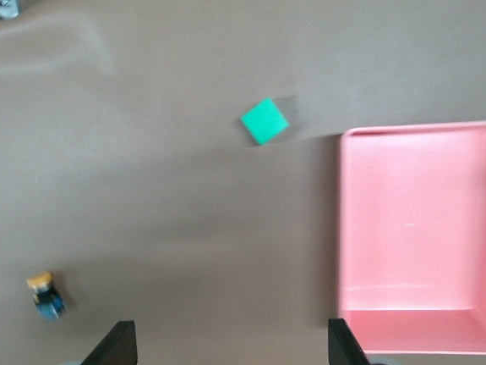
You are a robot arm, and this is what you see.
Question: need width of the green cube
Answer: 2.0 inches

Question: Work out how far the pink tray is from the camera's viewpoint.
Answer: 20.8 inches

